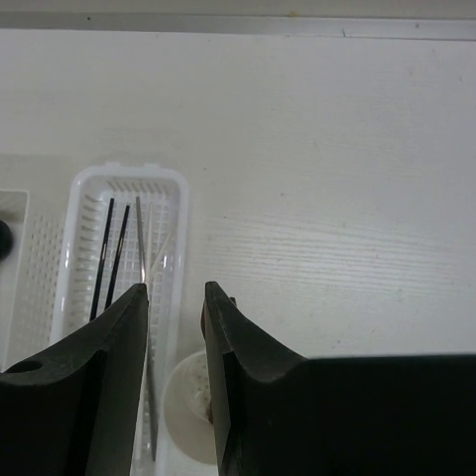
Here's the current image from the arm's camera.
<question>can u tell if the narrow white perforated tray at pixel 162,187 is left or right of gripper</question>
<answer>Left.</answer>
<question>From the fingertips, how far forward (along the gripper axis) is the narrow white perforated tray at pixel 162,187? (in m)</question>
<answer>Roughly 0.186 meters.</answer>
